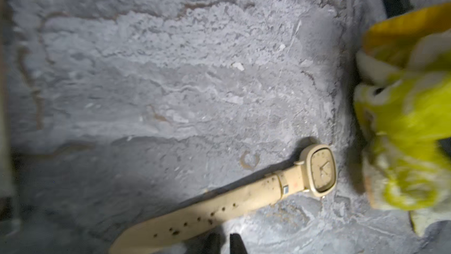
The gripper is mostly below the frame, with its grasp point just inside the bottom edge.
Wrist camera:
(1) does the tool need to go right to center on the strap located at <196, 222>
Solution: no
